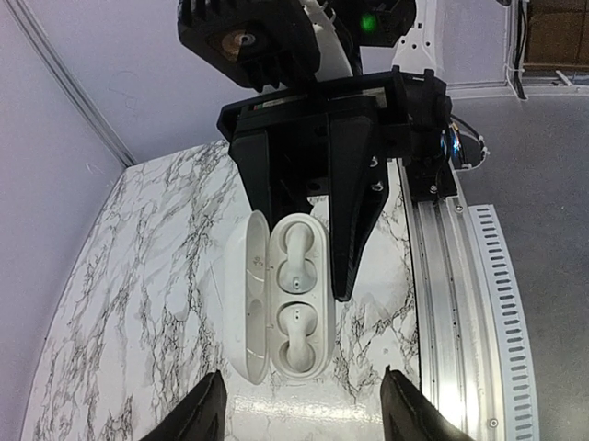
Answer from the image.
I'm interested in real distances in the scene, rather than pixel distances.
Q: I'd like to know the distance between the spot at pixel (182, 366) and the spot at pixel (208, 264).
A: About 6.3 inches
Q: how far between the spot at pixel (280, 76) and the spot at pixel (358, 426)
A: About 12.4 inches
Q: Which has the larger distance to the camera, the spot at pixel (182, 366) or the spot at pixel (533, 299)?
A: The spot at pixel (182, 366)
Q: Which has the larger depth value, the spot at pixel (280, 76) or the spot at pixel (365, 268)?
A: The spot at pixel (365, 268)
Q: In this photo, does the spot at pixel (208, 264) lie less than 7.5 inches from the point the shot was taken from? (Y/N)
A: N
